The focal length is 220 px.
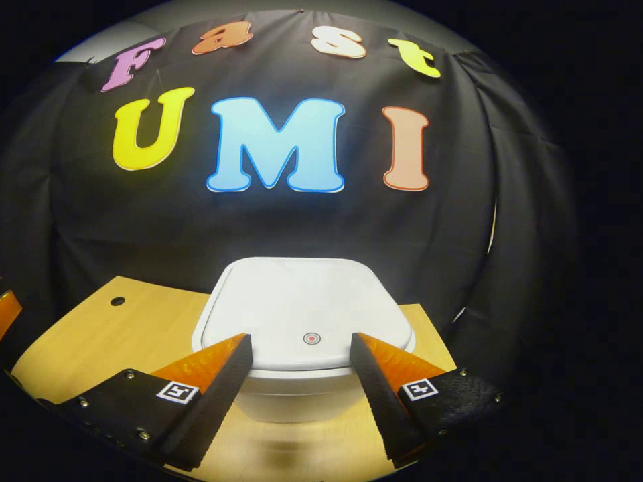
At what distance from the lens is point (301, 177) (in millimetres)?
502

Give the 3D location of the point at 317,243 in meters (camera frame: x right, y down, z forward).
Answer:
(-0.011, 0.007, 0.573)

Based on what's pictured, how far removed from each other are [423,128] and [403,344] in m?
0.649

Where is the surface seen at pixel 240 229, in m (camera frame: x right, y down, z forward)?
(-0.209, -0.034, 0.527)

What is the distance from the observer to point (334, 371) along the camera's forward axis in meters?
0.130

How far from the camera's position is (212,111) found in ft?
1.317

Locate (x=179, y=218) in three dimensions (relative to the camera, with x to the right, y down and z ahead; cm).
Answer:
(-38.7, -7.3, 48.8)

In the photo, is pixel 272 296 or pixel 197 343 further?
pixel 272 296

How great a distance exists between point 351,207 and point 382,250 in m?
0.176

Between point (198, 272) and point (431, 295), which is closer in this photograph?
point (198, 272)

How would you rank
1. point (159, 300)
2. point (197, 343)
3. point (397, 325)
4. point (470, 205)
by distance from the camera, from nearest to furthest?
point (197, 343), point (397, 325), point (159, 300), point (470, 205)

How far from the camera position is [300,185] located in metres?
0.510

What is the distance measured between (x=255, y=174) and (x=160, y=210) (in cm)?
30.2

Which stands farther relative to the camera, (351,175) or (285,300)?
(351,175)

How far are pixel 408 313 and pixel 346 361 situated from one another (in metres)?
0.587

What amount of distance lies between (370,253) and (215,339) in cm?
52.8

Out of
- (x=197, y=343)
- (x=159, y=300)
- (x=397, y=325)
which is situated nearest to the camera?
(x=197, y=343)

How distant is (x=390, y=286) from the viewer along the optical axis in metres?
0.670

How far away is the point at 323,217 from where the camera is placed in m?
0.550

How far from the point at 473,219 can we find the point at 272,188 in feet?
2.246

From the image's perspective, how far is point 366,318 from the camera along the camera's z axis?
190mm

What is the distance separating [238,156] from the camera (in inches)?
17.98

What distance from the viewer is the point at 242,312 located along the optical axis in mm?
179
